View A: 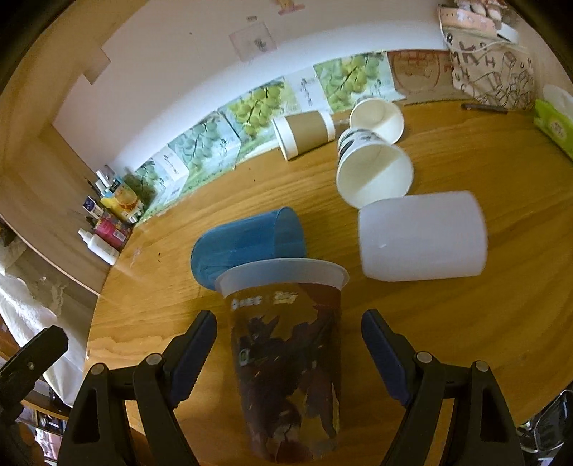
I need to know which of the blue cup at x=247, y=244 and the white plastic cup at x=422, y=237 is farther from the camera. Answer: the blue cup
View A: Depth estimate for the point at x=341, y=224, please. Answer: ~21.6 centimeters
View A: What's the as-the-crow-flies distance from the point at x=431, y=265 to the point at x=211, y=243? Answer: ~17.8 centimeters
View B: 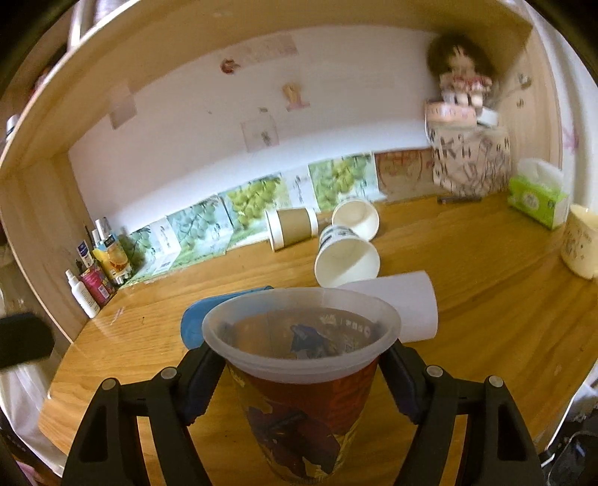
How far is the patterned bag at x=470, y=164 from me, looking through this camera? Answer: ~35.3 centimeters
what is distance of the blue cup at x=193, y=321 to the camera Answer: ~21.0 centimeters
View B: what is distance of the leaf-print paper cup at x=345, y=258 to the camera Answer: ~24.5 centimeters
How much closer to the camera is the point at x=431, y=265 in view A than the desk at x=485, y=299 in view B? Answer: 7.0 centimeters
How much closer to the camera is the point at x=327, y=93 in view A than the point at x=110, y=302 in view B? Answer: 6.0 centimeters
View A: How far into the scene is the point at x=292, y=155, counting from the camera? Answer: ~30.7 centimeters
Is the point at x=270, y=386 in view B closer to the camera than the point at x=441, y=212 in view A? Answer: yes
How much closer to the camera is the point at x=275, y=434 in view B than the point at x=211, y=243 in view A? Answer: 11.5 centimeters
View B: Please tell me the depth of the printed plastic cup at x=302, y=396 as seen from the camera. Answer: ~6.9 centimeters
